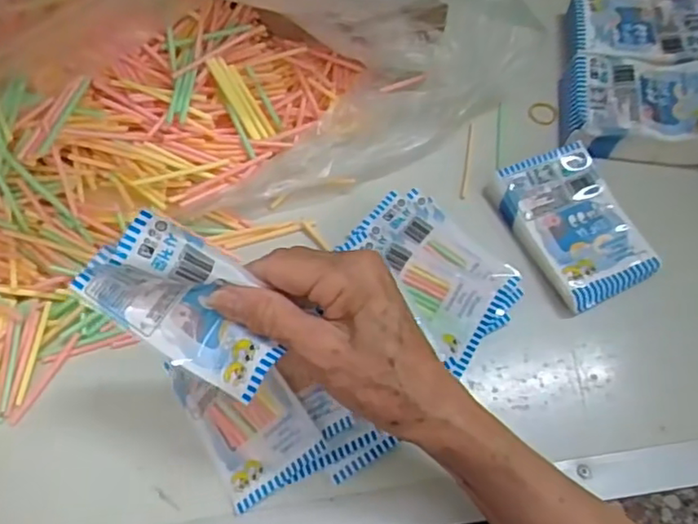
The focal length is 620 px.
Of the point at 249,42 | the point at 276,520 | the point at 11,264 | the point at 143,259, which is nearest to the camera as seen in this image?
the point at 143,259

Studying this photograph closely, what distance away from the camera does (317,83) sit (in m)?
0.451

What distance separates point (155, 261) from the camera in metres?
0.268

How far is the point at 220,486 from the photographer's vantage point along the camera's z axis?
36.0 centimetres

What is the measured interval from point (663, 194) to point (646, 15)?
0.836 ft

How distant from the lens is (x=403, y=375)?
0.267 meters

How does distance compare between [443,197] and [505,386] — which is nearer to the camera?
[505,386]

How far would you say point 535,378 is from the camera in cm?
38.8

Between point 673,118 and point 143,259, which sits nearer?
point 143,259

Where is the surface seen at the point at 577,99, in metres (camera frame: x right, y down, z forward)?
(0.167, -0.119, 0.454)

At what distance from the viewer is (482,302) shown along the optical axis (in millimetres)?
382

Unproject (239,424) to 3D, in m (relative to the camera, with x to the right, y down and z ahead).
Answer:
(-0.064, 0.095, 0.363)

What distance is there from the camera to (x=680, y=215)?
0.650 meters

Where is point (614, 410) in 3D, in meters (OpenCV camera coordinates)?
(0.305, 0.170, 0.712)

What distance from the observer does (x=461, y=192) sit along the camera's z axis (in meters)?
0.442

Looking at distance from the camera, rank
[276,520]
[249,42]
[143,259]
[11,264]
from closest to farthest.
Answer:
[143,259] < [276,520] < [11,264] < [249,42]

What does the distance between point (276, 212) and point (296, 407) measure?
14.3 cm

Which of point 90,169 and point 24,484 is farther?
point 90,169

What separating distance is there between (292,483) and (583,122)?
31.5 centimetres

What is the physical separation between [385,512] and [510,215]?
0.209 meters

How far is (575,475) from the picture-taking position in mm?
361

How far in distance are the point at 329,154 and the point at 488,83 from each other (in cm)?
12.8

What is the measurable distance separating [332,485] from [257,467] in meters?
0.045
